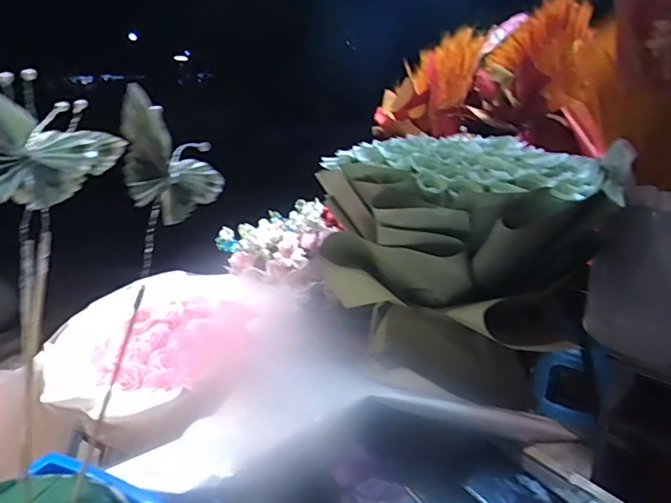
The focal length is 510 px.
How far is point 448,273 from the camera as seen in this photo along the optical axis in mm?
738

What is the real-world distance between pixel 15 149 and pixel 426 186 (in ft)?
1.651

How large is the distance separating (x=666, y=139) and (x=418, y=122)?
108.4 centimetres

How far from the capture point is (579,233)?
0.740 metres

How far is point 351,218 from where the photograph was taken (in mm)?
857

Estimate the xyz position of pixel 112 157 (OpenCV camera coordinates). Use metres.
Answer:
(-0.173, -0.073, 0.395)

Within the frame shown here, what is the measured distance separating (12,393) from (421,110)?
138.9 cm

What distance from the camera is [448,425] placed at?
0.631 metres

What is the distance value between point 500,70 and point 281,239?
2.777ft

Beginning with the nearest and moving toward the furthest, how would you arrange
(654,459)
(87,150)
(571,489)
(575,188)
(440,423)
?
(87,150), (571,489), (440,423), (575,188), (654,459)

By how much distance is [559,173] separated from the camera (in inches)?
29.72

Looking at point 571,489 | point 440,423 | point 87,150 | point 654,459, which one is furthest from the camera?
point 654,459

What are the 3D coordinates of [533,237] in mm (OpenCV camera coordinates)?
(271, -20, 697)

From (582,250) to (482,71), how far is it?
1.000 m

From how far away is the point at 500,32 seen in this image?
183.7cm

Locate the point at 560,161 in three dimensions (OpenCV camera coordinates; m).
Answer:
(0.348, -0.139, 0.787)

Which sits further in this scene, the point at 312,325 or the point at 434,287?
the point at 312,325

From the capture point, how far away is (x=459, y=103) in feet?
5.658

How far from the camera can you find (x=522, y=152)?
2.616 feet

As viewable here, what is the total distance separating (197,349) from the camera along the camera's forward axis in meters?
0.916

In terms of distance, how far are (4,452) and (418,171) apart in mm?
937

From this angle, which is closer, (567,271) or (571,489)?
(571,489)

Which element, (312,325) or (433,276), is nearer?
(433,276)
